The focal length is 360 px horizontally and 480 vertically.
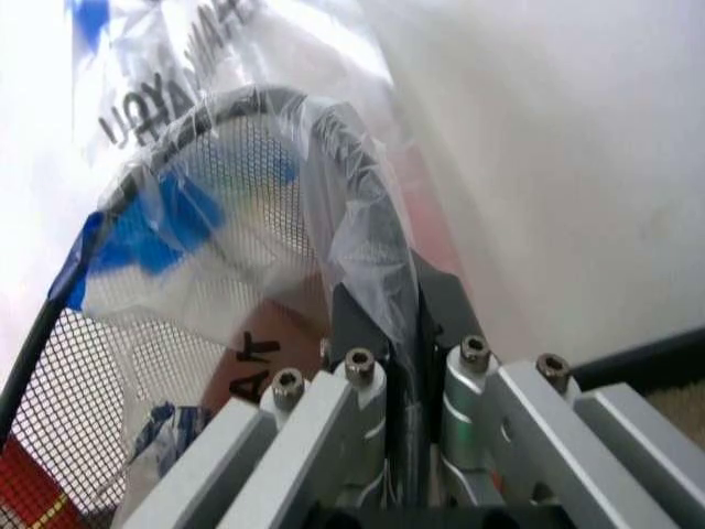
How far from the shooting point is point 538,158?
0.332 m

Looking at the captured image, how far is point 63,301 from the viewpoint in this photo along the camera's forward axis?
0.184m

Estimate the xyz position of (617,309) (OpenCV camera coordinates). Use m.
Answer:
(0.281, 0.031, 0.368)

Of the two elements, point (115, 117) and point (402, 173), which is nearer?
point (402, 173)

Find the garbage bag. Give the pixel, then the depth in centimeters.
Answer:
(220,243), 19.4 centimeters

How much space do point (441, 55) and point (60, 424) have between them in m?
0.747

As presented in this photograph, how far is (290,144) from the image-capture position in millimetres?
138

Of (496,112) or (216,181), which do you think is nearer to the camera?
(216,181)

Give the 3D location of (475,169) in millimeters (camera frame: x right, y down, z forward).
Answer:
(124, -73, 348)

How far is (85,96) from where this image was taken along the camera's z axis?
361mm

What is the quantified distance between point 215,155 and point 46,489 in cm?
98.2

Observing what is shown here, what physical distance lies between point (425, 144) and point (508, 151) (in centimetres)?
7.7

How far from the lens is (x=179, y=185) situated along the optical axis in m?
0.178

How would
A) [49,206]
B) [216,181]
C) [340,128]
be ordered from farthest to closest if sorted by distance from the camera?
[49,206], [216,181], [340,128]

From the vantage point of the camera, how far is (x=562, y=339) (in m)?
0.394

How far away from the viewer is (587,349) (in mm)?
393

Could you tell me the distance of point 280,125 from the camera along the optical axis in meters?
0.135

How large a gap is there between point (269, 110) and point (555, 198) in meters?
0.308
